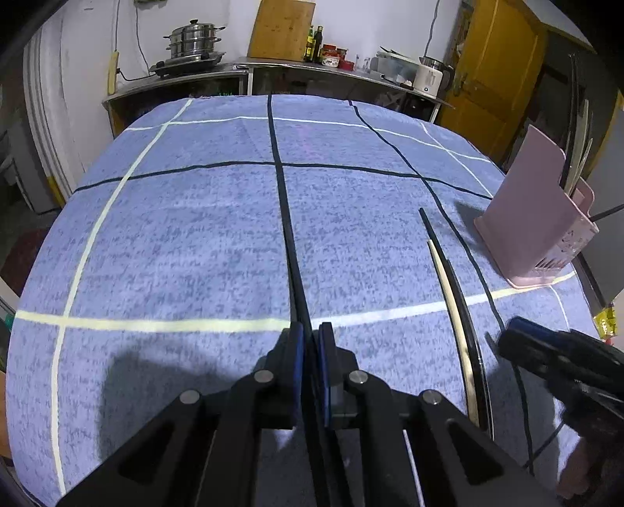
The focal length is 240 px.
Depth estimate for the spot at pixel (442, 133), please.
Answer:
The depth is 43.3 cm.
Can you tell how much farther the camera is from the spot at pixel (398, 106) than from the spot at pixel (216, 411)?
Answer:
I'd say 118.0 cm.
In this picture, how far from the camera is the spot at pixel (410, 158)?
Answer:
Estimated at 28.2 cm.
